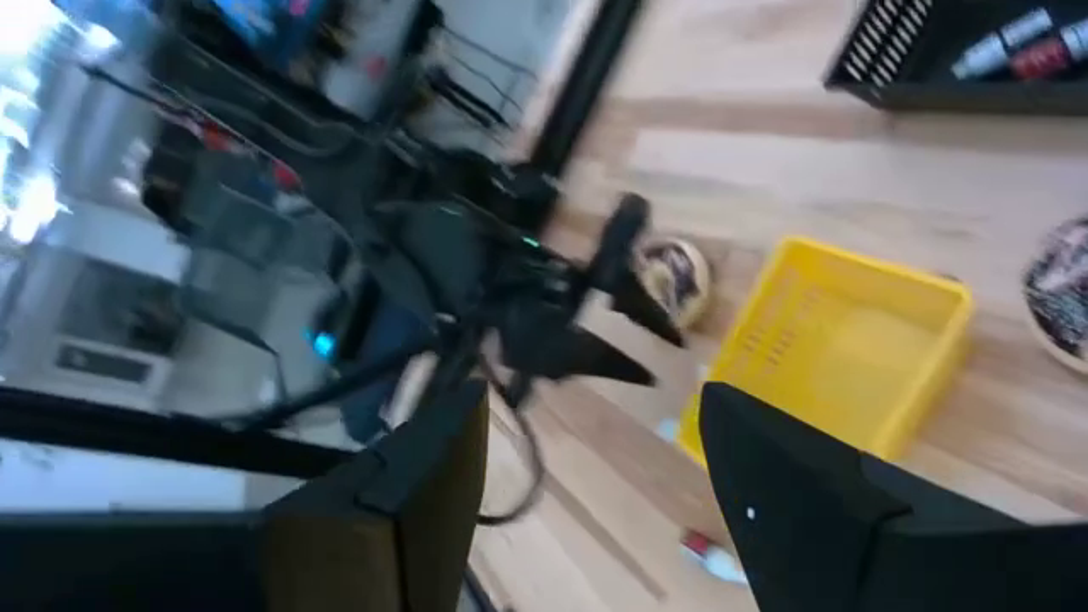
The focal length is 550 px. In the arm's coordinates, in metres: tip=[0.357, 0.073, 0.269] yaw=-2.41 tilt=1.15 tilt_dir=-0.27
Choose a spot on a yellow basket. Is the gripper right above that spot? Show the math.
Yellow basket: pixel (844, 347)
Going straight down, the gripper lands at: (1019, 532)
Error right in the picture ≈ -0.051 m
Error up in the picture ≈ 0.117 m
Picture right, in the arm's axes = (cos(yaw), sin(yaw)) = (cos(-2.41), sin(-2.41)) = (-0.744, -0.668)
Picture up, in the arm's axes = (-sin(yaw), cos(yaw)) = (0.668, -0.744)
Move = error right * picture right + error up * picture up = -0.051 * (-0.744, -0.668) + 0.117 * (0.668, -0.744) = (0.116, -0.053) m
New position = tip + move = (0.357, 0.073) + (0.116, -0.053) = (0.473, 0.020) m
Length of the move = sqrt(0.116^2 + (-0.053)^2) = 0.128 m
Lined up (within 0.02 m)? 0.128 >= 0.02, so no
